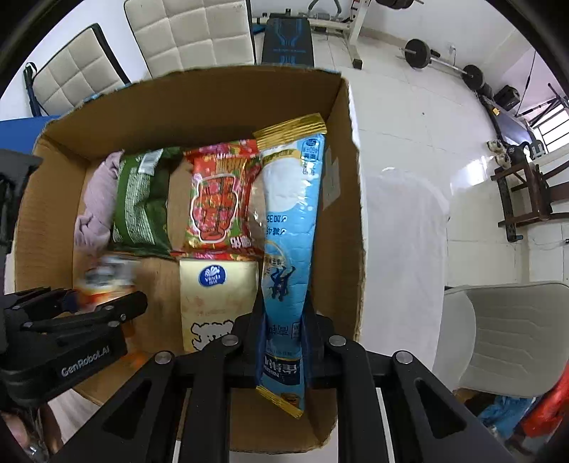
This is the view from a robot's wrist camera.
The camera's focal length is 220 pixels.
For this image, determine the depth of pixel column 279, row 119. about 17.7 cm
Straight-line distance, pixel column 435, row 166 to pixel column 164, row 128? about 132.3 cm
From this vantage point, how far off is pixel column 421, row 238? about 24.3 cm
Give me the depth of pixel column 164, row 128. about 17.4 cm
